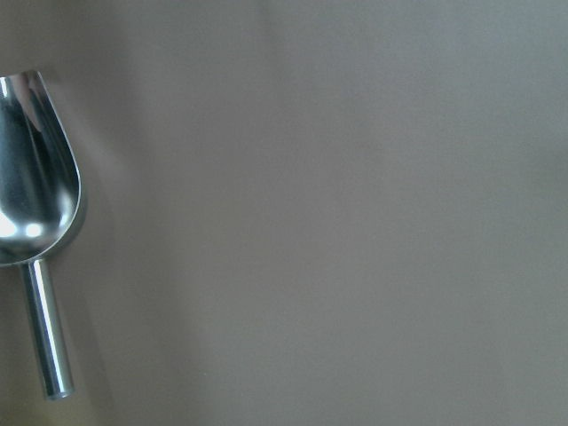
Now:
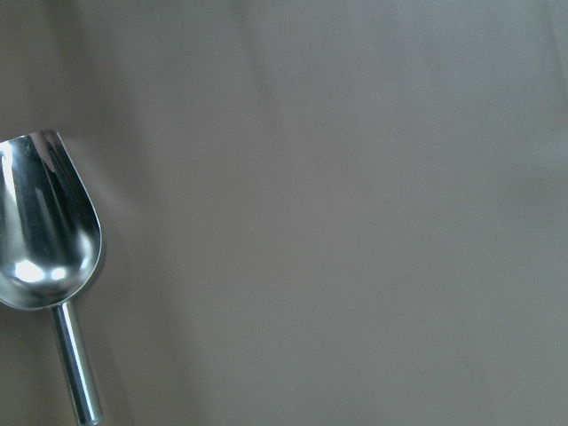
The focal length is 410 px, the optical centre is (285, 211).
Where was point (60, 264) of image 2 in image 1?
[36, 220]
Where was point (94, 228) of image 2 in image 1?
[75, 183]
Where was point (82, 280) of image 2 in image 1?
[58, 237]
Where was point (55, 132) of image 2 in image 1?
[37, 74]
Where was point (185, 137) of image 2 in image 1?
[181, 90]
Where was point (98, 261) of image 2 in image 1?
[76, 216]
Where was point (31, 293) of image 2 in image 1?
[1, 249]
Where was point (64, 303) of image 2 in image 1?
[36, 260]
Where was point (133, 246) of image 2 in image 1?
[119, 207]
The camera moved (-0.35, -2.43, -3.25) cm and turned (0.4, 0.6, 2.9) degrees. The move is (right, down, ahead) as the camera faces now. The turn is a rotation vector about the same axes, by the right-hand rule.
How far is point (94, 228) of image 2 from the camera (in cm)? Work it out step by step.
Same point in image 1: (75, 183)
Lens distortion: small
Corrected for the turn = (75, 183) rotated by (-0.4, -0.6, -2.9) degrees = (69, 197)
Parallax in y = 197 - 228 = -31 px
Pixels from centre = 197 - 211 = -14 px
Depth = (focal length · move down - pixels from centre · move ahead) / parallax = (410 · (-2.43) - (-14) · (-3.25)) / (-31) = (-996.3 - 45.5) / (-31) = -1041.8 / (-31) = 33.6 cm
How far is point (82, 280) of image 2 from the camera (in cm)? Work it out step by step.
Same point in image 1: (58, 237)
Lens distortion: small
Corrected for the turn = (58, 237) rotated by (-0.4, -0.6, -2.9) degrees = (54, 252)
Parallax in x = 54 - 82 = -28 px
Pixels from centre = 54 - 285 = -231 px
Depth = (focal length · move right - pixels from centre · move ahead) / parallax = (410 · (-0.35) - (-231) · (-3.25)) / (-28) = (-143.5 - 750.75) / (-28) = -894.25 / (-28) = 31.9 cm
